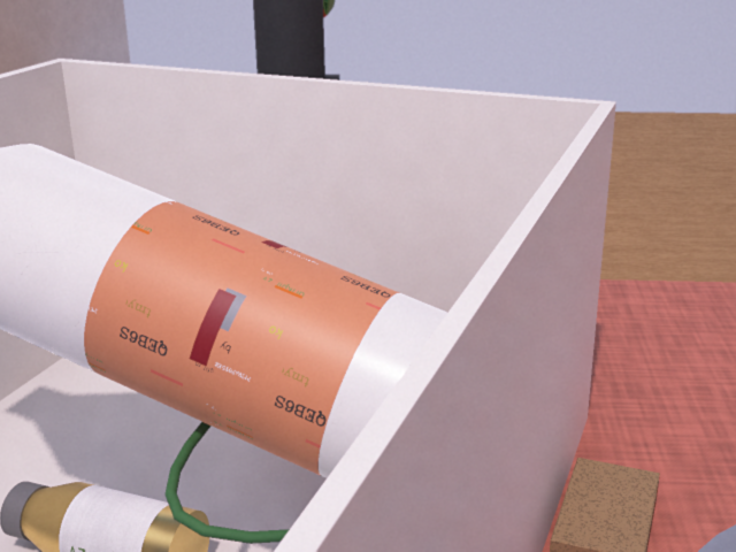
Question: Could you work out the distance between the spot at pixel x=489, y=146 and the bottle at x=96, y=520? Report lengths in meters. Return JSON.
Answer: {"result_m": 0.315}

Question: The bottle at x=96, y=520 or the spot at pixel x=266, y=132, farther from camera? Return JSON.
Answer: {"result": "spot at pixel x=266, y=132"}

Question: Between the spot at pixel x=145, y=290 and the spot at pixel x=513, y=177, what's closest to the camera? Return JSON.
Answer: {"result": "spot at pixel x=145, y=290"}

Question: Hey, which is nearer the camera, the spot at pixel x=140, y=327 or the spot at pixel x=286, y=186? Return JSON.
Answer: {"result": "spot at pixel x=140, y=327"}

